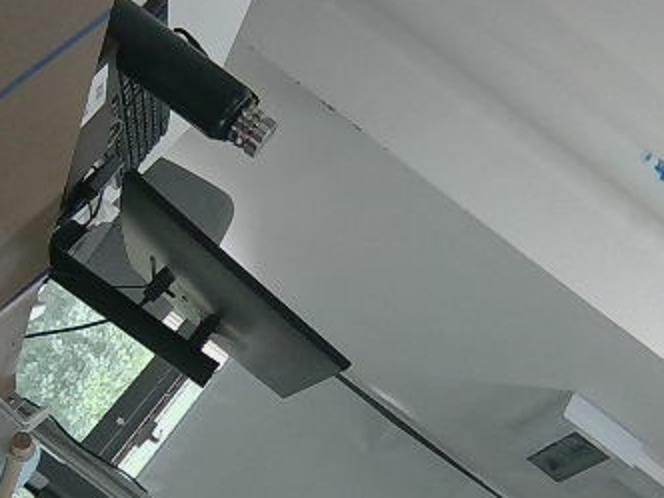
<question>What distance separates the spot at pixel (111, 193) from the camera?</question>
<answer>1.524 m</answer>
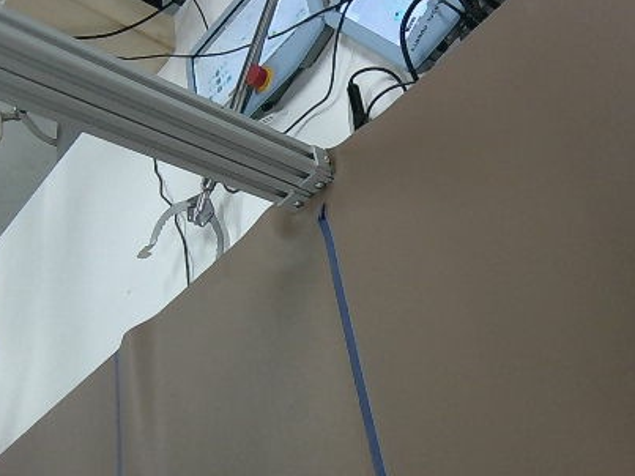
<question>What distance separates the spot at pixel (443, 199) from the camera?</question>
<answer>0.582 m</answer>
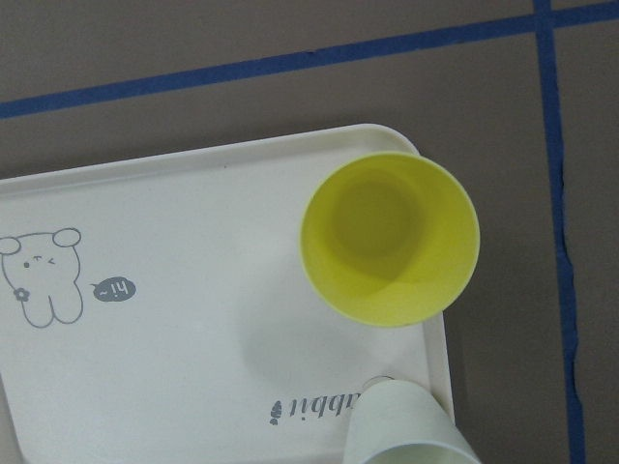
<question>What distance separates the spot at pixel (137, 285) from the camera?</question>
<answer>0.288 m</answer>
